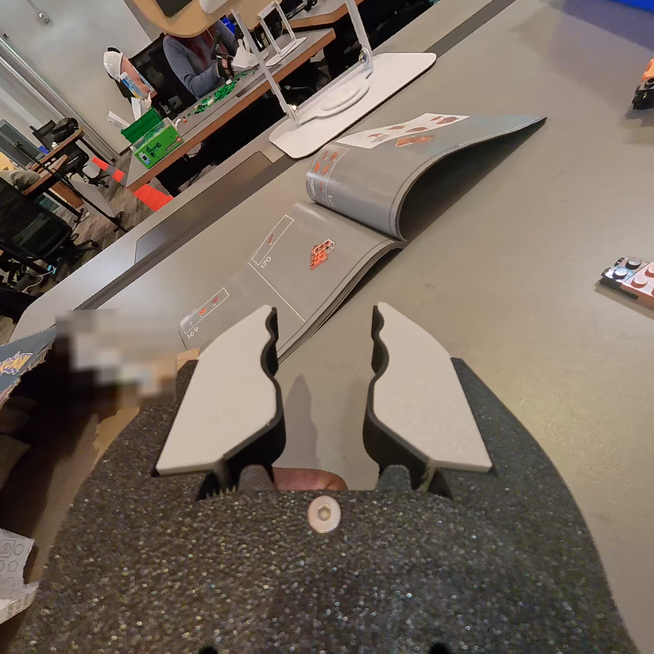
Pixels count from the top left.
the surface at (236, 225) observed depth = 0.35m.
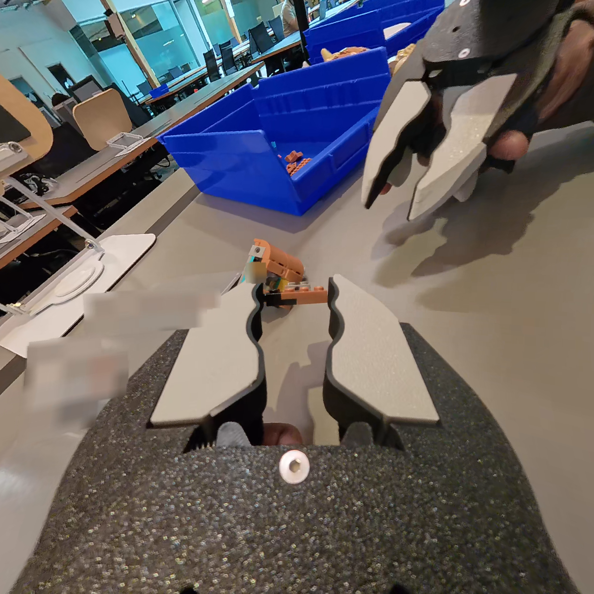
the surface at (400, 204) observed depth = 0.27m.
